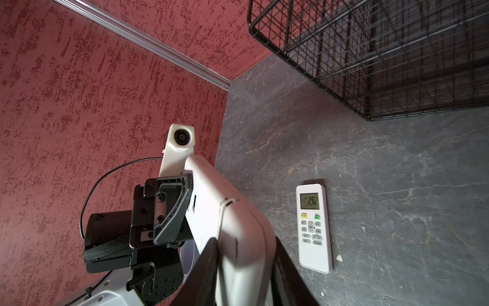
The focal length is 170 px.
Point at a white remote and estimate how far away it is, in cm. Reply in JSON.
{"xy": [314, 243], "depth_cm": 28.9}
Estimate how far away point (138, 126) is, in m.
0.618
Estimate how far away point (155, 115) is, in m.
0.651
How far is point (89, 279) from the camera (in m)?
0.525
